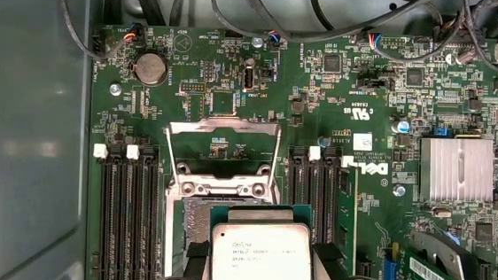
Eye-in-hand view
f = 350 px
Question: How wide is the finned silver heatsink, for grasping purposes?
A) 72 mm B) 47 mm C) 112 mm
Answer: B

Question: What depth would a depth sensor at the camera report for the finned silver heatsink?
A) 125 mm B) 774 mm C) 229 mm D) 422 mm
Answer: C

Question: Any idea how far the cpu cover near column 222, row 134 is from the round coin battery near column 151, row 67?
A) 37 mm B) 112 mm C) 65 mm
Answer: C

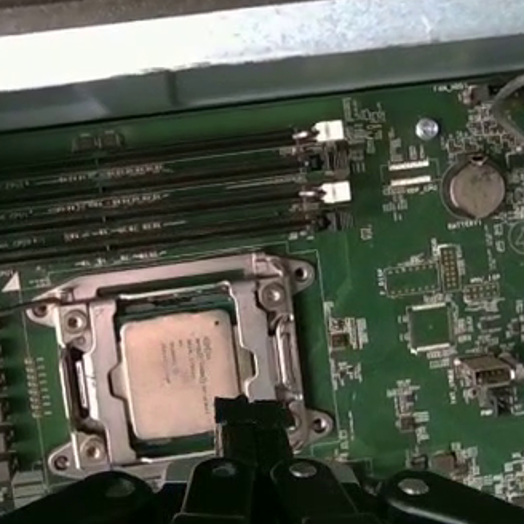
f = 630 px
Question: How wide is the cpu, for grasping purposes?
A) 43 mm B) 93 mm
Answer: A

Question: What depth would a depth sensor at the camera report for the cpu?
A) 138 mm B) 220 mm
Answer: B

